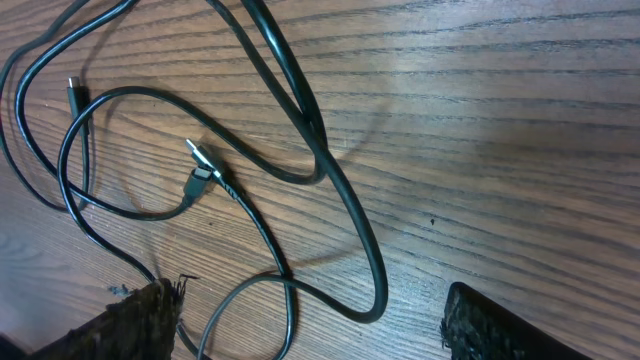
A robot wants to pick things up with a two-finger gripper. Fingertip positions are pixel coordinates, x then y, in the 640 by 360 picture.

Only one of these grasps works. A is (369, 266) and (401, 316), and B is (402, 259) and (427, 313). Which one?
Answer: A

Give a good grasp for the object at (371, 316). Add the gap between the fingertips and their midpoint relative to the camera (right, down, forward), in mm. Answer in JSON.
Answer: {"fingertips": [[343, 267], [399, 341]], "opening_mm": 48, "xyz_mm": [28, 66, 169]}

